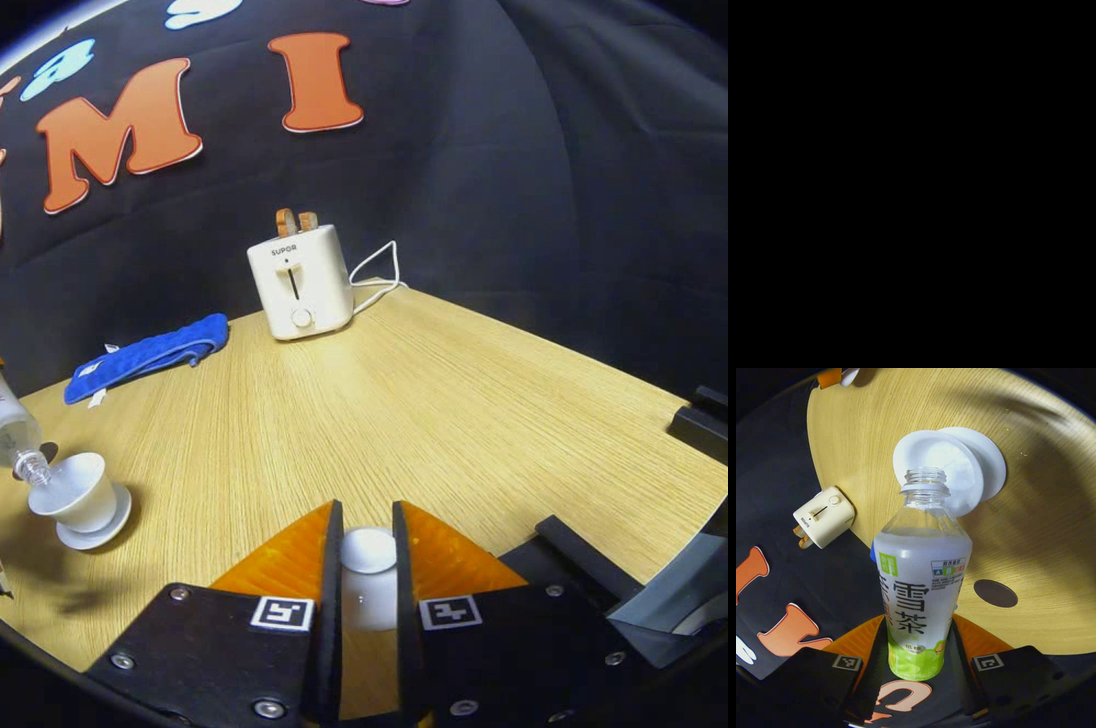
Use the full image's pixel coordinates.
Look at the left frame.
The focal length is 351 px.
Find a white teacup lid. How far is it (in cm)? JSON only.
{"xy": [367, 552], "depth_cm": 10.7}
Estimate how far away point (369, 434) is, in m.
0.267
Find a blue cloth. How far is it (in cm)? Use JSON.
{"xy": [148, 354], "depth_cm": 58.1}
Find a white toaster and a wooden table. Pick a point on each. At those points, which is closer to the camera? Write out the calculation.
White toaster: at (299, 282), depth ≈ 51.8 cm
Wooden table: at (447, 410), depth ≈ 27.4 cm
Compare the depths: 27.4 < 51.8
Closer to the camera: wooden table
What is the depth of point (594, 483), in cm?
15.7
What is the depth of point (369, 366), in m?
0.397
